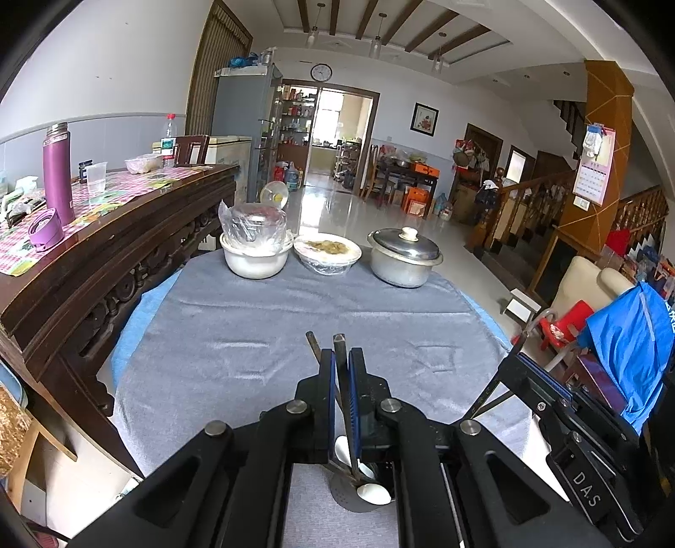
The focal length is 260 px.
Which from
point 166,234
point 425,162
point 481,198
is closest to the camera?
point 166,234

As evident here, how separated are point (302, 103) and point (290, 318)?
4.553m

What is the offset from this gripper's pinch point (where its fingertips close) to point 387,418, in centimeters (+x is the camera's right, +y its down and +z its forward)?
(1.6, 0.5, -5.9)

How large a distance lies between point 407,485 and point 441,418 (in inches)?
14.58

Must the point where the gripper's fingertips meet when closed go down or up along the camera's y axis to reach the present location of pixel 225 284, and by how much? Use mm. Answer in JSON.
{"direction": "up", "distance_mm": 45}

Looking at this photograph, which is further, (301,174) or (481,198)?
(301,174)

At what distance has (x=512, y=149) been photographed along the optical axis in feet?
12.795

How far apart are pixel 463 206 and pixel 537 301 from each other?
3079 mm

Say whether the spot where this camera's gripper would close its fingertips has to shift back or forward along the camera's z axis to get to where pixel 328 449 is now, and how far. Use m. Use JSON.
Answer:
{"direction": "back", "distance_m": 0.066}

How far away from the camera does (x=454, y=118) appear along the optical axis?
3.677m

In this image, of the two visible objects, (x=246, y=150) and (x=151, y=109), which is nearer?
(x=151, y=109)

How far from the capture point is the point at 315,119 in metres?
3.837

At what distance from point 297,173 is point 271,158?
2.473 feet

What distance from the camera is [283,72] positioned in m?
3.203

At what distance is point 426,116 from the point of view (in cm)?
370.3

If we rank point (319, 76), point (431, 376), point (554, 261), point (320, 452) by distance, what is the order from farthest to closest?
point (319, 76) → point (554, 261) → point (431, 376) → point (320, 452)

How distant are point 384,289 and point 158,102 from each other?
2131 millimetres

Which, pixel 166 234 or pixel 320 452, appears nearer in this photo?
pixel 320 452

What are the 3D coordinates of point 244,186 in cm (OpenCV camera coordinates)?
(-93.4, -104.6, 237.0)

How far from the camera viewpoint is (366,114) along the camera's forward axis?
153.22 inches

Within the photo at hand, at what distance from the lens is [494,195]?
2.545 metres

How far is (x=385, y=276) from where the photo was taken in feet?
2.190

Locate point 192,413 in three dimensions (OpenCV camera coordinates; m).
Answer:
(-0.195, 0.168, 0.281)

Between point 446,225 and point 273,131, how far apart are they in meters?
3.068

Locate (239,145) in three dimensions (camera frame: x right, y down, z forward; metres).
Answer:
(-0.836, -1.243, 1.870)

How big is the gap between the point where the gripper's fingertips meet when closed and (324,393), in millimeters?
45

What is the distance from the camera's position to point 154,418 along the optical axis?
25.3cm
